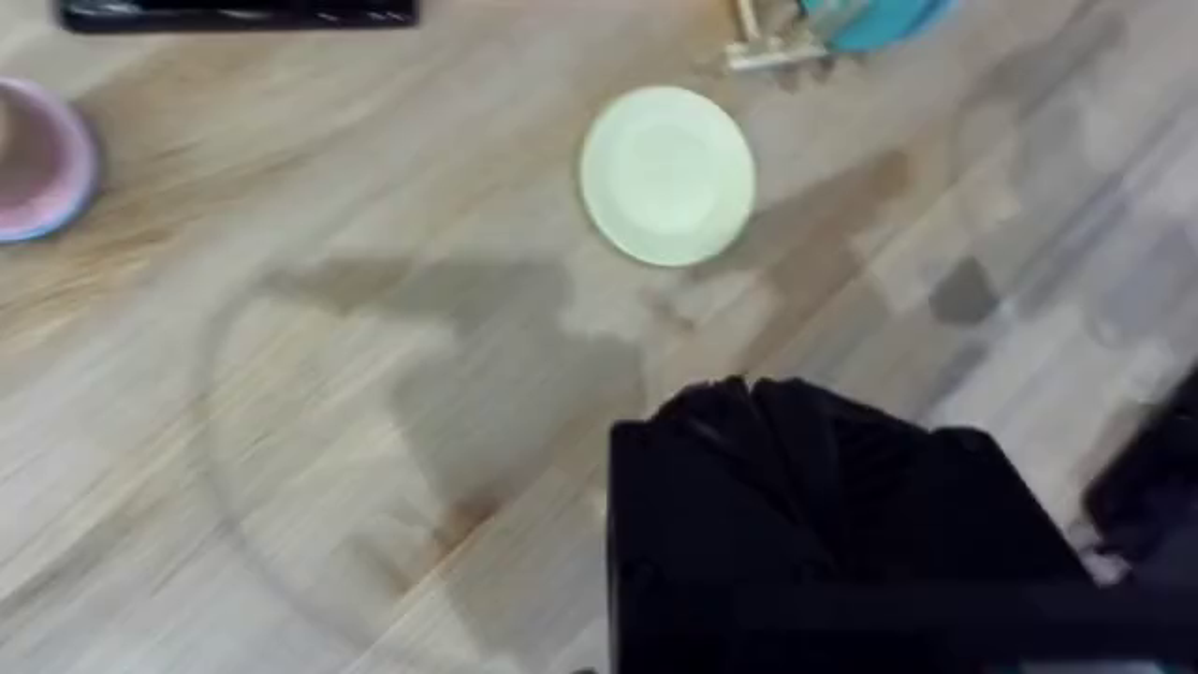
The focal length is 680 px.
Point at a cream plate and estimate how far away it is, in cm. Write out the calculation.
Pixel: (669, 173)
Edge pixels: (666, 87), (666, 266)
Apparent span = 266 - 87 = 179 px
Physical span ≈ 11.5 cm
Depth = focal length × physical span / apparent span = 680 × 11.5 / 179 = 43.7 cm
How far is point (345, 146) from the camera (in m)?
0.394
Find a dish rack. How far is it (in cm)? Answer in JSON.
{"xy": [772, 51], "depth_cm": 44.3}
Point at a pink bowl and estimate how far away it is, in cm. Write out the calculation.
Pixel: (38, 158)
Edge pixels: (50, 94), (50, 233)
Apparent span = 233 - 94 = 139 px
Physical span ≈ 7.0 cm
Depth = focal length × physical span / apparent span = 680 × 7.0 / 139 = 34.2 cm
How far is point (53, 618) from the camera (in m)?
0.351
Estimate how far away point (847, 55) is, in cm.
47.3
